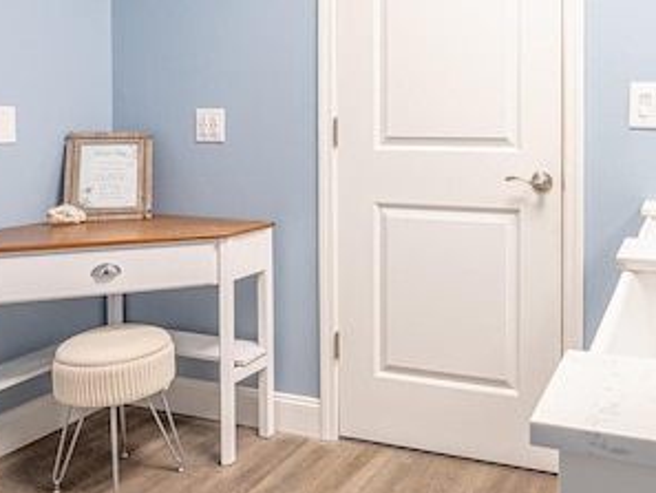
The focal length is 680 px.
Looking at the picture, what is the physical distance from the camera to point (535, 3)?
191cm

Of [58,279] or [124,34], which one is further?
[124,34]

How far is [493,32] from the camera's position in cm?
199

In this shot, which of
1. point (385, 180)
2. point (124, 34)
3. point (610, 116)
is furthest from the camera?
point (124, 34)

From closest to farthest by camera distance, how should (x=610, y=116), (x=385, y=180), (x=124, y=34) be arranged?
(x=610, y=116) < (x=385, y=180) < (x=124, y=34)

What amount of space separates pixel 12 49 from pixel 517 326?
6.26 feet

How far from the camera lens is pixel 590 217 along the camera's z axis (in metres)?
1.95

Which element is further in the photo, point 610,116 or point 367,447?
point 367,447

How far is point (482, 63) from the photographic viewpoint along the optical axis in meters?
2.02

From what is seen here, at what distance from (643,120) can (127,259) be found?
1601 millimetres

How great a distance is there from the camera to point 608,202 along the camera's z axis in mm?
1916

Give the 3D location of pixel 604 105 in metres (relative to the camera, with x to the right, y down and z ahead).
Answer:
(0.82, -0.42, 1.88)

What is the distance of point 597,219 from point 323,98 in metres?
0.99

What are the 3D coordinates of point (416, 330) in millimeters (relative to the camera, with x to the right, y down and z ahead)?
(303, 269, 2271)

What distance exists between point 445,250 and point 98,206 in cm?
127

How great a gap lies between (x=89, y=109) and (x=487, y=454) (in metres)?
1.90

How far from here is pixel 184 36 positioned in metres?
2.55

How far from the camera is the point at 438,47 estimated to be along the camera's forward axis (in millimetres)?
2086

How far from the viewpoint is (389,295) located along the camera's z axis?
2.31 meters

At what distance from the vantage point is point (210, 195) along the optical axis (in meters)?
2.59

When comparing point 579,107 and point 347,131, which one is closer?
point 579,107

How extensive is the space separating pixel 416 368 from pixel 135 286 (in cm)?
92

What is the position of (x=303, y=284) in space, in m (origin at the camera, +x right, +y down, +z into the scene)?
(-0.07, 0.12, 2.45)
